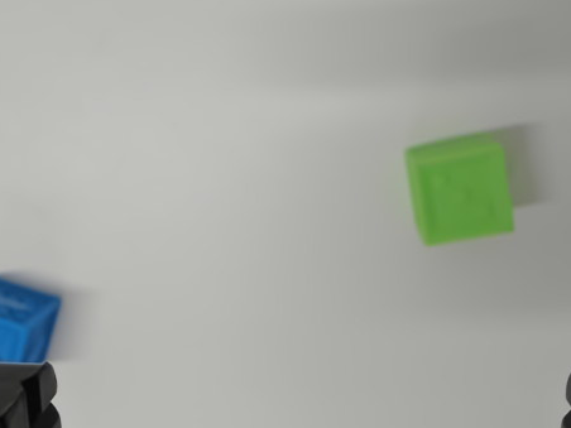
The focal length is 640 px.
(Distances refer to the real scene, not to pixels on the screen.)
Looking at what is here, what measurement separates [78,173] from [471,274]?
0.281 m

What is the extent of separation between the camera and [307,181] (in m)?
0.437

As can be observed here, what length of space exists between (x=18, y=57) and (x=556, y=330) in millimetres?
412

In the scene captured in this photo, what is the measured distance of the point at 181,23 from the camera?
0.423m

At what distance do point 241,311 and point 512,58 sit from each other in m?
0.252

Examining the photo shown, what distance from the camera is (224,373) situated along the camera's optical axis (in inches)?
18.67

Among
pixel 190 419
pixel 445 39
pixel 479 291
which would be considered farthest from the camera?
pixel 190 419

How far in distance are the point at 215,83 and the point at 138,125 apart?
0.060m

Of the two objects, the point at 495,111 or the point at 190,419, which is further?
the point at 190,419

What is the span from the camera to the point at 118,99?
17.22 inches

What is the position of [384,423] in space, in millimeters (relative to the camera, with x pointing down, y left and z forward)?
(155, -74, 471)

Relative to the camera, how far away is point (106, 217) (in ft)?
1.498

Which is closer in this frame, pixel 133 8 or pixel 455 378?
pixel 133 8

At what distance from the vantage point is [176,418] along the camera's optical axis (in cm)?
48.6

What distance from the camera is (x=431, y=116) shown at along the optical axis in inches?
16.52

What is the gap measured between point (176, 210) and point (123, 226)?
0.040 meters

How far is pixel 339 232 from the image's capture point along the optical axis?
44.3cm

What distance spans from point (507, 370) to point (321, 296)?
145 mm

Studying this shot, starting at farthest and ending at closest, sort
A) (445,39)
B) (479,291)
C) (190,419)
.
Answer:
(190,419)
(479,291)
(445,39)

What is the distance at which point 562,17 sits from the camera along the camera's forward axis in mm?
398

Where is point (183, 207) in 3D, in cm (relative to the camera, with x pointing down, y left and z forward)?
(-0.4, 7.0, 44.9)

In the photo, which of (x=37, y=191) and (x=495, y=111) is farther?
(x=37, y=191)

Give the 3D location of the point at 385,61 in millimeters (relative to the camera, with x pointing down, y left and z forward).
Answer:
(-100, -66, 415)
